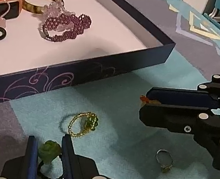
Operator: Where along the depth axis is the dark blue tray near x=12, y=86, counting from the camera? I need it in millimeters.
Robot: 142
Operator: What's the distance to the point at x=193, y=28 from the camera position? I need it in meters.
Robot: 0.422
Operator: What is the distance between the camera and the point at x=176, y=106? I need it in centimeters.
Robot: 14.9
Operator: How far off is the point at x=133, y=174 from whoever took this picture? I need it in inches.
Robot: 6.0
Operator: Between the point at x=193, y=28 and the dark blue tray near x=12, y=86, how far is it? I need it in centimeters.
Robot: 40.3
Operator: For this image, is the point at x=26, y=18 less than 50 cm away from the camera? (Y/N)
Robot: Y
